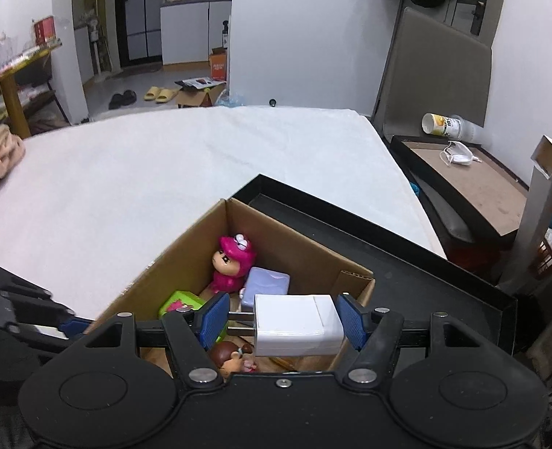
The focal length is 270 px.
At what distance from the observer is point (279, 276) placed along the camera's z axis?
252 millimetres

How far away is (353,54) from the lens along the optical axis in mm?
1299

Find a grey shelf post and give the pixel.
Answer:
(541, 206)

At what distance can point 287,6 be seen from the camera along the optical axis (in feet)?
3.592

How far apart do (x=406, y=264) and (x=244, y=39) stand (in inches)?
56.82

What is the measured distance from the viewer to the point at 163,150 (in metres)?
0.492

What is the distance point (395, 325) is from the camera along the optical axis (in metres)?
0.079

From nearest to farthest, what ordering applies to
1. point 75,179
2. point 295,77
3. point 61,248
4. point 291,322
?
point 291,322 → point 61,248 → point 75,179 → point 295,77

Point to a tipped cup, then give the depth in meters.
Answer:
[443, 124], 0.630 meters

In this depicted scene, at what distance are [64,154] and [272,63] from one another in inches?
48.48

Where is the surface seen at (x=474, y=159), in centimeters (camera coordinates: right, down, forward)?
(59.9, -20.3, 64.5)

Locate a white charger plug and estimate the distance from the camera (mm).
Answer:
(298, 325), 123 mm

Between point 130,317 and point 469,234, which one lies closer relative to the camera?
point 130,317

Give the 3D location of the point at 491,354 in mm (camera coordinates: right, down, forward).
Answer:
(59, 35, 50)

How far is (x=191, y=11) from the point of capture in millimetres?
1880

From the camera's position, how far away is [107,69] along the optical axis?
2.397 m

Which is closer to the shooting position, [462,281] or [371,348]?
[371,348]

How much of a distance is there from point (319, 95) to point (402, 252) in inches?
56.49

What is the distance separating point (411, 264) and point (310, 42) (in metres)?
1.415

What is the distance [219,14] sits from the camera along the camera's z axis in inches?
76.07

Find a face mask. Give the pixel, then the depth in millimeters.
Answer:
[458,157], 588 millimeters
